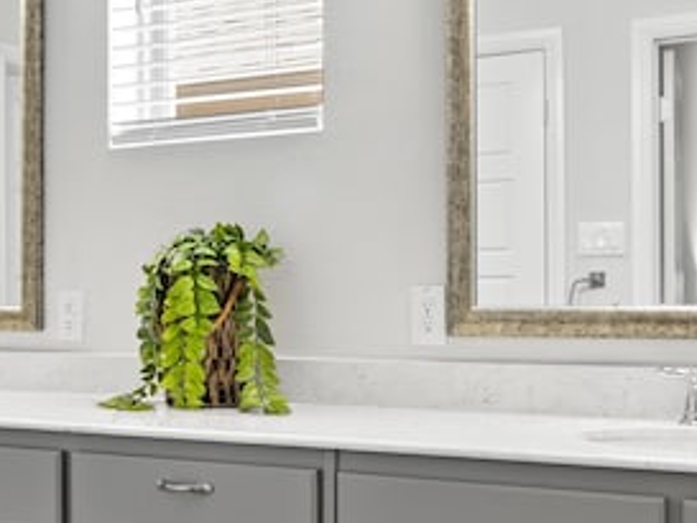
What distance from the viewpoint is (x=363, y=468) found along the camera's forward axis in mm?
1906

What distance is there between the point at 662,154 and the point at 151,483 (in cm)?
110

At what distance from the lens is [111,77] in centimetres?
279

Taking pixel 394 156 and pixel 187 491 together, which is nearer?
pixel 187 491

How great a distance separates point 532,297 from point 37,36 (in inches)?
53.9

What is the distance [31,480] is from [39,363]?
706mm

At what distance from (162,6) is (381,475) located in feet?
4.42

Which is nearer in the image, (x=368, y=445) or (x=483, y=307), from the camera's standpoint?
(x=368, y=445)

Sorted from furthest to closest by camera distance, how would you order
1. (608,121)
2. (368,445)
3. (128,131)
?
(128,131), (608,121), (368,445)

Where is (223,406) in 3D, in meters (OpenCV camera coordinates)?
(-0.26, 0.30, 2.45)

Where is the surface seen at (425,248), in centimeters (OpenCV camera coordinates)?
(15, -3, 244)

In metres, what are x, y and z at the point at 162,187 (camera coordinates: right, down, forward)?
(-0.43, -0.17, 2.73)

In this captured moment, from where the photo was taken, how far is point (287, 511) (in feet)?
6.40

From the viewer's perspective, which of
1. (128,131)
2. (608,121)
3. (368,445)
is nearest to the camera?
(368,445)

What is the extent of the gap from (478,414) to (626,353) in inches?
11.8

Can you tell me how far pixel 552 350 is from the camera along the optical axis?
7.62 ft

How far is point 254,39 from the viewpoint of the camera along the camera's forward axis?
2636mm

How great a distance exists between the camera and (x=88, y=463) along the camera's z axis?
2.13m

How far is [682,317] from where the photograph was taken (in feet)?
7.22

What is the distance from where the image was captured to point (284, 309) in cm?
259

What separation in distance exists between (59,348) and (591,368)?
128 centimetres

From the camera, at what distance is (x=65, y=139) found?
2848 millimetres
